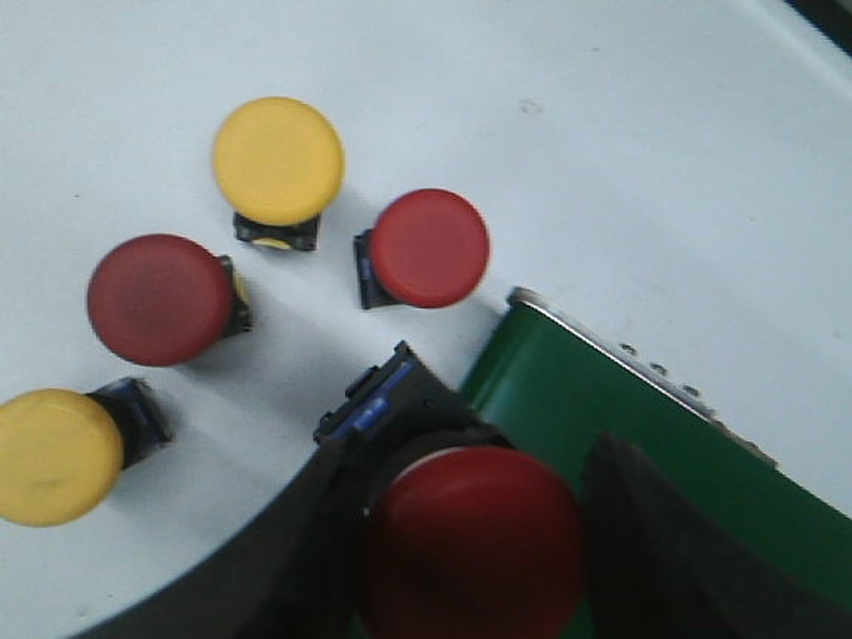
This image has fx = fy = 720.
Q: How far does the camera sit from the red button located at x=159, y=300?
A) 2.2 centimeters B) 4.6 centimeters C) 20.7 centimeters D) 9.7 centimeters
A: C
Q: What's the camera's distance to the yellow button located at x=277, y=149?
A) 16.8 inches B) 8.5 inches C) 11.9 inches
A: B
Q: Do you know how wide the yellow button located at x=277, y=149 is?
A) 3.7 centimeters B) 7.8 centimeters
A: A
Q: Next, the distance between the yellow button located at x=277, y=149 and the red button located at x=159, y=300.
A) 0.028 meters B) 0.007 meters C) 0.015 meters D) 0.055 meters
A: D
